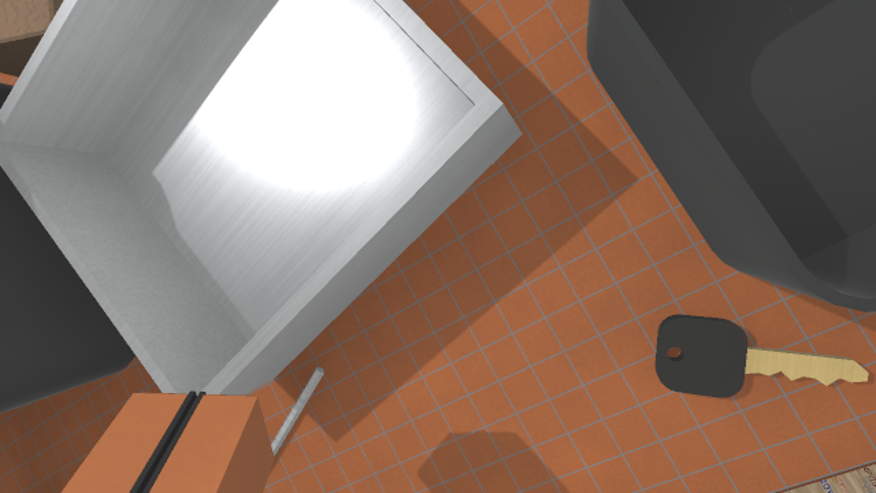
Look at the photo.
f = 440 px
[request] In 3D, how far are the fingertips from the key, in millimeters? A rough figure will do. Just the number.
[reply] 125
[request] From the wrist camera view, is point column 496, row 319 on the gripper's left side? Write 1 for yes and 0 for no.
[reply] 0
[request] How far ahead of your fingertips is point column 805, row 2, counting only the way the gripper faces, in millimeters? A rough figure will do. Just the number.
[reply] 58
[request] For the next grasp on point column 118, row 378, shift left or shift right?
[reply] left
